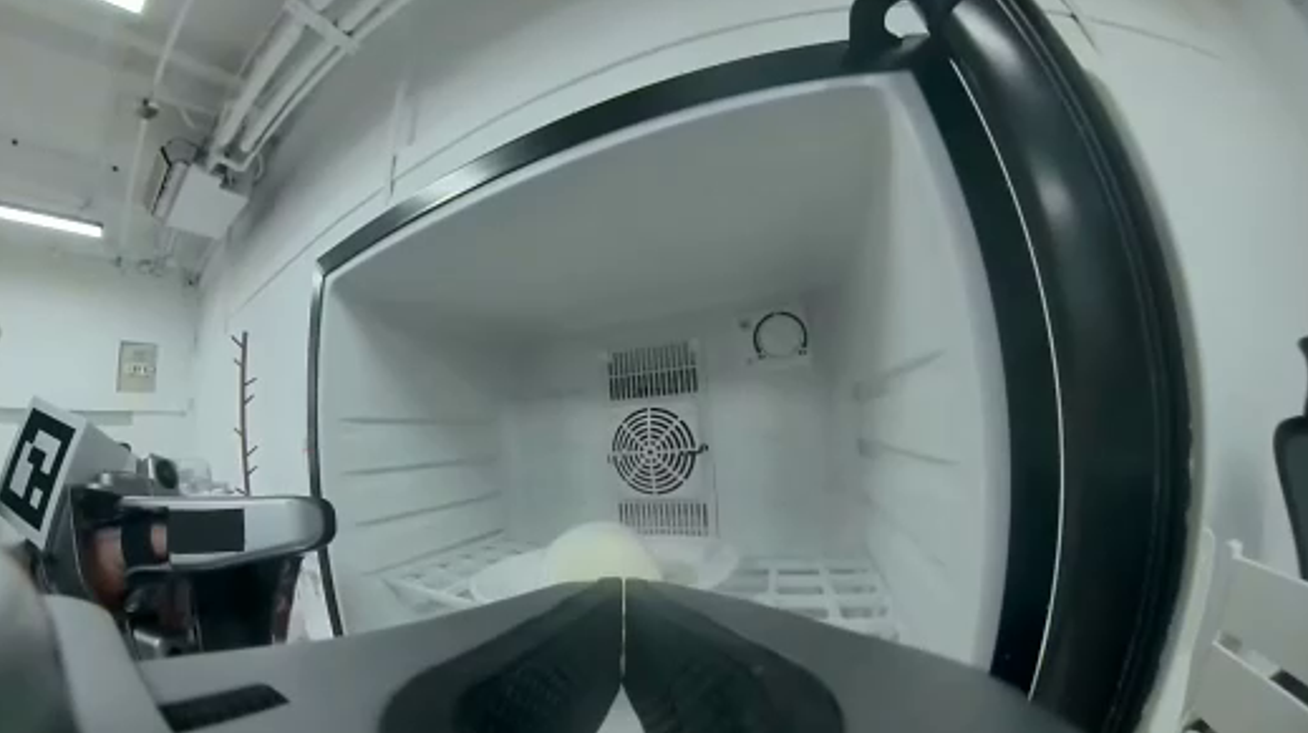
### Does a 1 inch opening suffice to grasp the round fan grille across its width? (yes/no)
no

